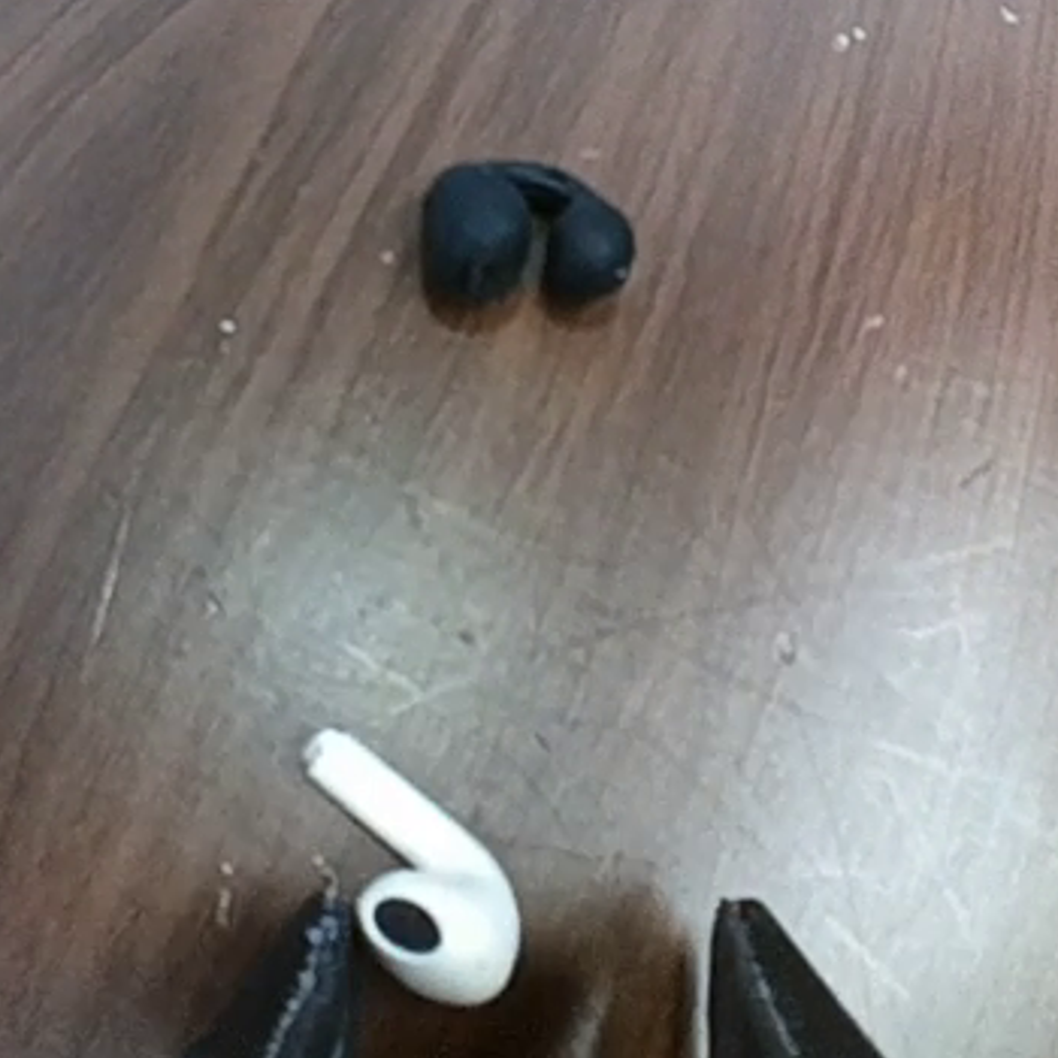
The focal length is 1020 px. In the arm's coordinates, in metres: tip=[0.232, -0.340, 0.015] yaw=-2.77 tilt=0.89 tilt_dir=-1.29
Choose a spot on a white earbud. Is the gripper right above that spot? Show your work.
White earbud: at (442, 917)
Spot straight below the gripper: (530, 946)
Error right in the image ≈ -0.010 m
Error up in the image ≈ 0.003 m
Image right, in the arm's axes = (cos(yaw), sin(yaw)) = (cos(-2.77), sin(-2.77)) = (-0.932, -0.363)
Image up, in the arm's axes = (-sin(yaw), cos(yaw)) = (0.363, -0.932)
Move = error right × image right + error up × image up = -0.010 × (-0.932, -0.363) + 0.003 × (0.363, -0.932) = (0.010, 0.001) m
Goal = tip + move = (0.232, -0.340) + (0.010, 0.001) = (0.242, -0.339) m
Distance to move = √(0.010² + 0.001²) = 0.010 m
Lined up (within 0.02 m)? 0.010 < 0.02, so yes
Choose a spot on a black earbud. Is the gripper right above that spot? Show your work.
Black earbud: at (476, 222)
Spot straight below the gripper: (530, 946)
Error right in the image ≈ -0.010 m
Error up in the image ≈ 0.080 m
Image right, in the arm's axes = (cos(yaw), sin(yaw)) = (cos(-2.77), sin(-2.77)) = (-0.932, -0.363)
Image up, in the arm's axes = (-sin(yaw), cos(yaw)) = (0.363, -0.932)
Move = error right × image right + error up × image up = -0.010 × (-0.932, -0.363) + 0.080 × (0.363, -0.932) = (0.038, -0.071) m
Goal = tip + move = (0.232, -0.340) + (0.038, -0.071) = (0.270, -0.411) m
Distance to move = √(0.038² + (-0.071)²) = 0.081 m
Lined up (within 0.02 m)? 0.081 ≥ 0.02, so no
